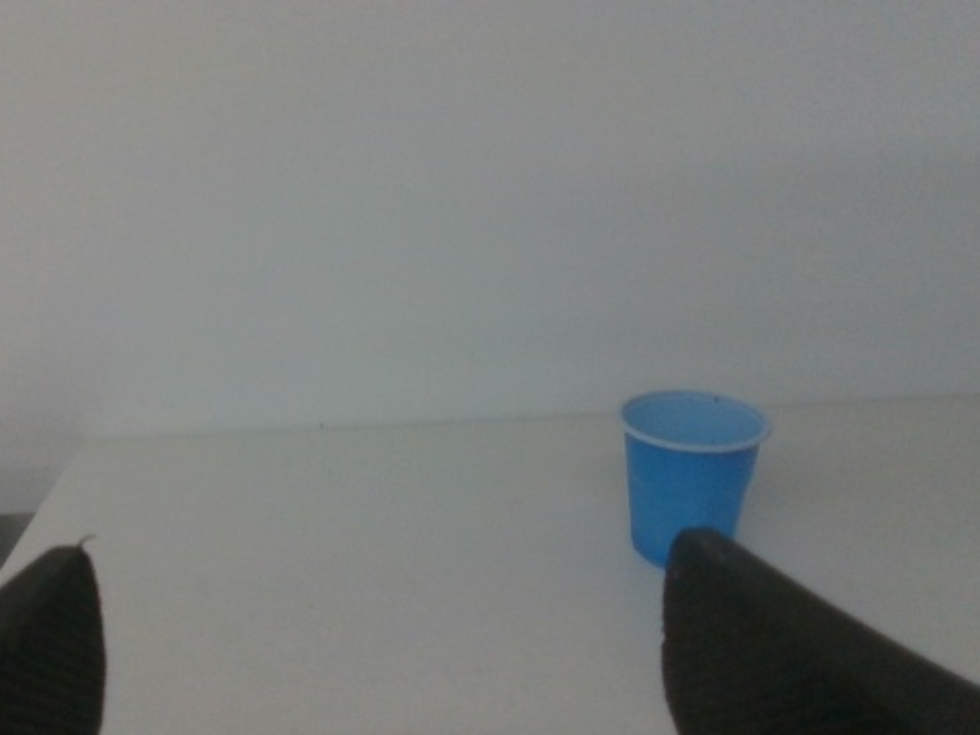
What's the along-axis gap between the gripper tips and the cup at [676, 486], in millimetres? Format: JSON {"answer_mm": 291}
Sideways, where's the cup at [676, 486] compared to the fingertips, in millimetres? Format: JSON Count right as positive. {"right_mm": 152}
